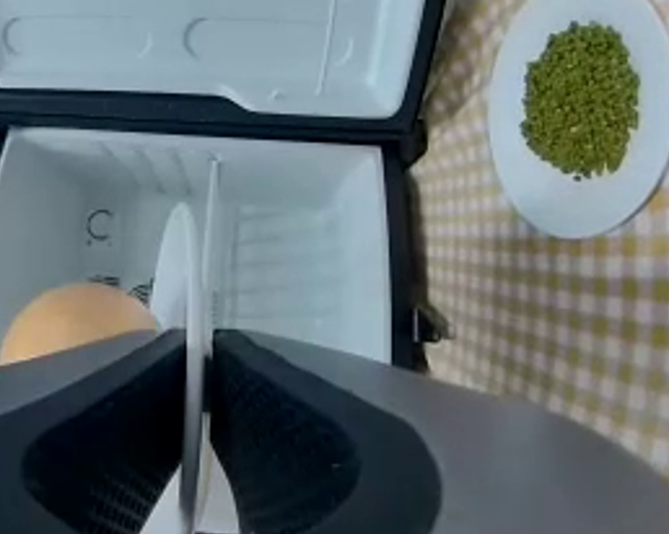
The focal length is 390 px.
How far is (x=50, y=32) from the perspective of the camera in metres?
0.24

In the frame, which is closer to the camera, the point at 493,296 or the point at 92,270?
the point at 493,296

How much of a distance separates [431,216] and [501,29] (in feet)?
0.64

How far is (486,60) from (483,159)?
8.1 centimetres

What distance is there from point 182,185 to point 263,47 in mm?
258

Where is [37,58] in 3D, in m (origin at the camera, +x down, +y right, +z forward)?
(-0.180, -0.265, 0.249)

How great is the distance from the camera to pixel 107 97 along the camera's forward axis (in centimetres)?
28.8

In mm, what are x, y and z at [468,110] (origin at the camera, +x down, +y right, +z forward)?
(-130, 124, 338)

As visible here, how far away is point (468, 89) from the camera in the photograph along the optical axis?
1.089ft

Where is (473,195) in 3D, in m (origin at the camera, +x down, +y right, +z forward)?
(-0.057, 0.121, 0.348)

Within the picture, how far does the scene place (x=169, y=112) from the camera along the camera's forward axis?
0.31 m

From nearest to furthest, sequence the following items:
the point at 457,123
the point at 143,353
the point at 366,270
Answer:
the point at 143,353
the point at 457,123
the point at 366,270

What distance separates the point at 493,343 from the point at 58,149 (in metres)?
0.47

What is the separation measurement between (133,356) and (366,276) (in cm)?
37.5

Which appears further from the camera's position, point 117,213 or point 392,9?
point 117,213

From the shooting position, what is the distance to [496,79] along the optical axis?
0.29 metres

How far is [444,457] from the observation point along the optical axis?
0.07m

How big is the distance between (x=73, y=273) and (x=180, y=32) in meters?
0.41

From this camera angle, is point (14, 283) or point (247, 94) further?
point (14, 283)

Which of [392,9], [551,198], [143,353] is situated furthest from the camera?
[392,9]

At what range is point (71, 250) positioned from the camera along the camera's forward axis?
0.49 metres

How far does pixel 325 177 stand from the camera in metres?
0.47

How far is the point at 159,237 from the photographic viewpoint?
1.793 feet
